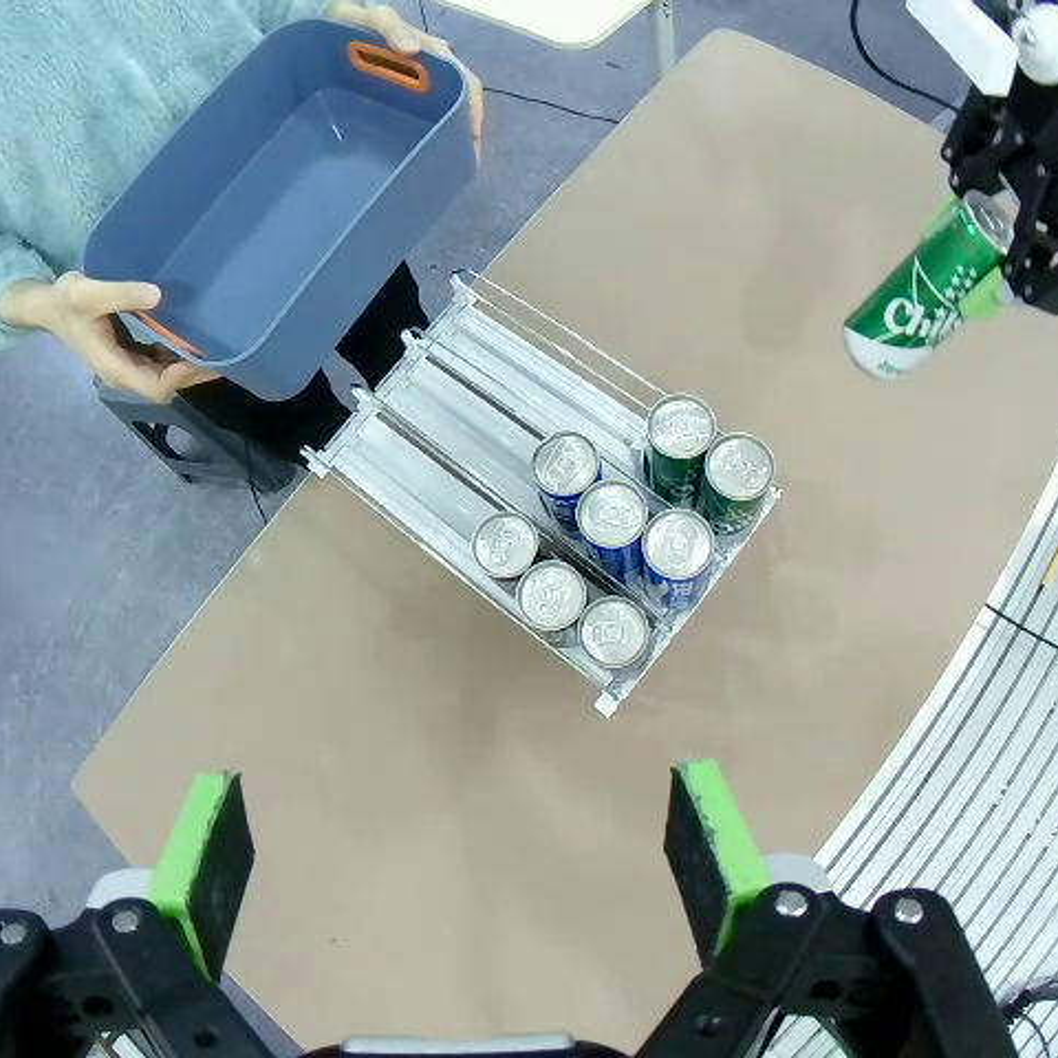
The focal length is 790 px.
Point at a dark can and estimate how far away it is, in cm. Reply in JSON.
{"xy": [567, 457], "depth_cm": 55.1}
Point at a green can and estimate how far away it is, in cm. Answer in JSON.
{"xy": [909, 314], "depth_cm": 39.4}
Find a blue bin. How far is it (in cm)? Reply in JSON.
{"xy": [311, 170], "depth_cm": 63.3}
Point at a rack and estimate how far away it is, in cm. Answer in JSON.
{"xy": [435, 450], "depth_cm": 75.9}
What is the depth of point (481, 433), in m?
0.75
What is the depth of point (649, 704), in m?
0.66
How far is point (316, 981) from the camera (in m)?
0.65
